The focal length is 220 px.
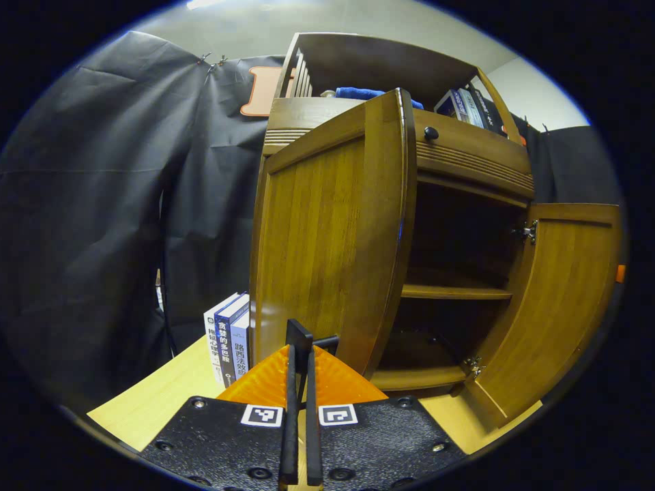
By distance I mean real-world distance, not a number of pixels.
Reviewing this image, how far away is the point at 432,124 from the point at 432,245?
0.43 meters

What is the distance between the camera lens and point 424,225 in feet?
2.04

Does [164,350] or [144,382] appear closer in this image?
[144,382]

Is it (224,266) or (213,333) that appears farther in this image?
(224,266)

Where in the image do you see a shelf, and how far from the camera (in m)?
(452, 292), 0.366 m

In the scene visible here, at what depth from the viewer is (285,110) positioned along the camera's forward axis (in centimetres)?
30.3

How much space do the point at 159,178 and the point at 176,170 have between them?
75mm

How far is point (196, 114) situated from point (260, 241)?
2.148ft

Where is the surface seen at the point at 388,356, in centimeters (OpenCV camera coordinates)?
(18.4, 35.5, 53.4)

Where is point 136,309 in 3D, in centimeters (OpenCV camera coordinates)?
(-56.4, 22.0, 44.0)

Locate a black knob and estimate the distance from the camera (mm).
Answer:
(430,134), 282 mm

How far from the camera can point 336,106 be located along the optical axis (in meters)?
0.30

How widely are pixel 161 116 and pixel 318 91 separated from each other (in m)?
0.57

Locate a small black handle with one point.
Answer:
[329,338]

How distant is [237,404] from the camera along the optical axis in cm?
5.7

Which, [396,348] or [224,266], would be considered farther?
[224,266]

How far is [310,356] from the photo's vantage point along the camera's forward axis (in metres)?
0.12

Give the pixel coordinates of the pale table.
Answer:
(152, 402)

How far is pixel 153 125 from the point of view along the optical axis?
0.39m

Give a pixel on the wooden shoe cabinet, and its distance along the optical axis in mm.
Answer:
(466, 157), 292 mm

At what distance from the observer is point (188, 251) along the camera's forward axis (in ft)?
1.92

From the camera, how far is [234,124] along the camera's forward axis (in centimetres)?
62.1
